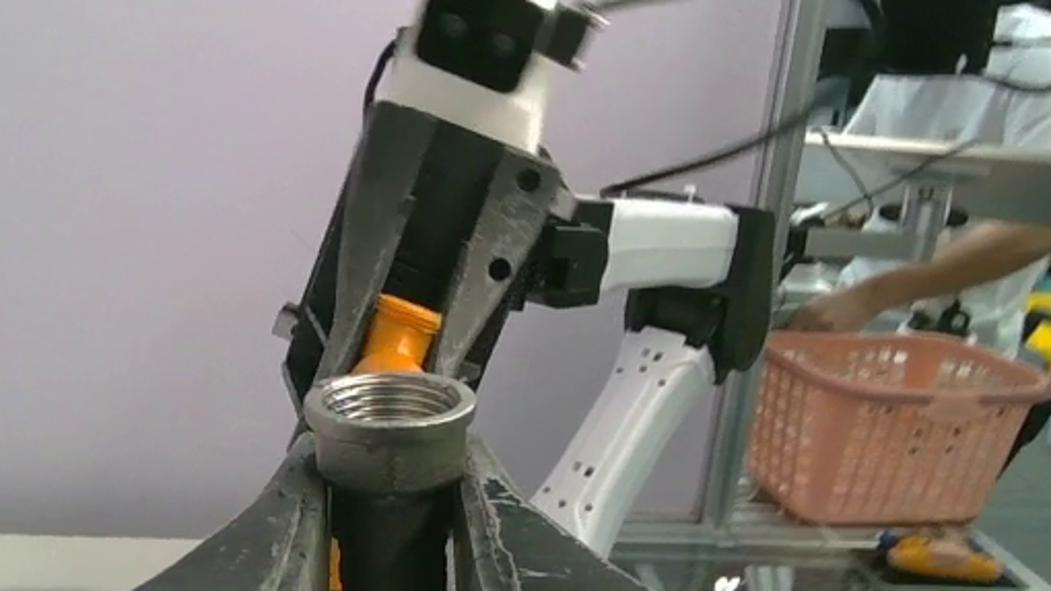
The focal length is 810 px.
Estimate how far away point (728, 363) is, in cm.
57.8
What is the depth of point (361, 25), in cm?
72.0
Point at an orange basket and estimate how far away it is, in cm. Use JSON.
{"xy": [880, 431], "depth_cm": 82.1}
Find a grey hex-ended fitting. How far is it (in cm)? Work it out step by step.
Location: (390, 427)
Edge pixels: (314, 434), (466, 434)
Span in the image = 466 - 314 = 152 px
Real span ≈ 2.2 cm
Depth = focal length × real span / span in the image = 810 × 2.2 / 152 = 11.7 cm
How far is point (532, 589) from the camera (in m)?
0.080
